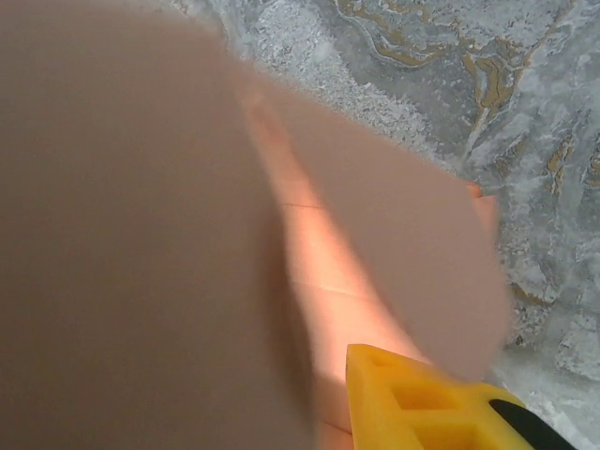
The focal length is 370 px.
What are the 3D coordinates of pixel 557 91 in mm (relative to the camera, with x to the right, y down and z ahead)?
(96, -50, 136)

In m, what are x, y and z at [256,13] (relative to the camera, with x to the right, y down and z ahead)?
(-0.030, -0.140, 0.239)

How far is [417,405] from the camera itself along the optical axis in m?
0.07

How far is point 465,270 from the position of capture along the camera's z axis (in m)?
0.14

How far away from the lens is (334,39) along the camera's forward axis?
0.654 feet

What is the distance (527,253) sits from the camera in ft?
0.44

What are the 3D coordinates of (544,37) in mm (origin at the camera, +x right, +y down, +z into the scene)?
(94, -73, 141)

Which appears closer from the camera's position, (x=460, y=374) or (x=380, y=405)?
(x=380, y=405)

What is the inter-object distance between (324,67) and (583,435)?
192 mm

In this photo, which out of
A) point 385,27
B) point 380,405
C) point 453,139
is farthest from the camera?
point 385,27

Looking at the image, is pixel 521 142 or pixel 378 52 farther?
pixel 378 52

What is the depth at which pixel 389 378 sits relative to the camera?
0.07 meters

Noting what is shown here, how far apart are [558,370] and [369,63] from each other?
154mm

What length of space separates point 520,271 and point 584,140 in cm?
5.2

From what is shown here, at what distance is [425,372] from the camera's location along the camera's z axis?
0.244 ft

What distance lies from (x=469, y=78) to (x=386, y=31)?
0.05m

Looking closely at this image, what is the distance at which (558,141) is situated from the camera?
0.13 metres

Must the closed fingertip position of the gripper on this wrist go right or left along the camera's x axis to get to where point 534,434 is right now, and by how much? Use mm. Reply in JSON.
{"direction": "right", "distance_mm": 34}

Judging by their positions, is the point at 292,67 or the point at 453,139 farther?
the point at 292,67

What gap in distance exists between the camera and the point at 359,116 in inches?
7.21

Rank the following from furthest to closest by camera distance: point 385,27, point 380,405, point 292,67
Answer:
point 292,67 → point 385,27 → point 380,405

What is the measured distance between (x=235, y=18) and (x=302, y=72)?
8.3 cm

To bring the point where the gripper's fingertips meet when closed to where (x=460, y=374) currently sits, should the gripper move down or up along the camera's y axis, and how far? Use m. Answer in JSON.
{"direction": "down", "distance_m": 0.019}

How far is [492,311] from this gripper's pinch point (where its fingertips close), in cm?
8.0

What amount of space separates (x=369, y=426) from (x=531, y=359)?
0.314 feet

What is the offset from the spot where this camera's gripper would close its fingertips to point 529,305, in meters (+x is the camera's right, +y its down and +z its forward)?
(0.081, -0.007, 0.038)

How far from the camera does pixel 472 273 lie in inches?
5.39
